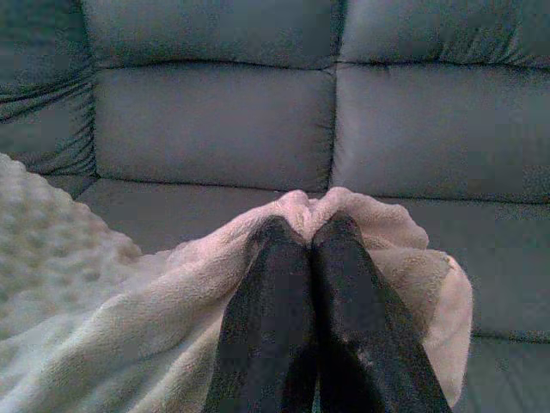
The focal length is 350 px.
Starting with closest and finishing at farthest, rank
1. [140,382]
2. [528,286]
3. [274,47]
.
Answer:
[140,382]
[528,286]
[274,47]

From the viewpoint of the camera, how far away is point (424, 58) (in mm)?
705

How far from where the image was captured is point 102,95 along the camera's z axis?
2.583 ft

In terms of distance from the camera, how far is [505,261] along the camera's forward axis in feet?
1.94

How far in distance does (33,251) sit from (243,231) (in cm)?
9.3

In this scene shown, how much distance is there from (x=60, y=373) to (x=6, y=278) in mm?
62

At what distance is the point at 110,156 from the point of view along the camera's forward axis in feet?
2.62

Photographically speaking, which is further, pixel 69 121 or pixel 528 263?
pixel 69 121

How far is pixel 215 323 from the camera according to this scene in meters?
0.10

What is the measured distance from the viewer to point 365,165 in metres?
0.74

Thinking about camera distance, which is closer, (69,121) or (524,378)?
(524,378)

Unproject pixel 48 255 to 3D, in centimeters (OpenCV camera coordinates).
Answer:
(-9.3, 2.2, 14.1)

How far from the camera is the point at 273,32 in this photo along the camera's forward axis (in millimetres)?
690

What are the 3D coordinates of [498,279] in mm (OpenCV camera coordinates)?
(361, 125, 563)

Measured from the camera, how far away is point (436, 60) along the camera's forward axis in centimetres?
70.5

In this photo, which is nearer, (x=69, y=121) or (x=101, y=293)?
(x=101, y=293)

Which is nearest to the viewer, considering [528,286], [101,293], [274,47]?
[101,293]

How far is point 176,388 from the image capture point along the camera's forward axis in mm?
84

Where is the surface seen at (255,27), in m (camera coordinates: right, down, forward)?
(-0.040, -0.343, 0.684)

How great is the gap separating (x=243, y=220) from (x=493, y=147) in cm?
75.3

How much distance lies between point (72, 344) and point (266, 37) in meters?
0.71

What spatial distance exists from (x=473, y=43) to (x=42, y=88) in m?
0.90

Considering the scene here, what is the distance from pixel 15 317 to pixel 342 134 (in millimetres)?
702
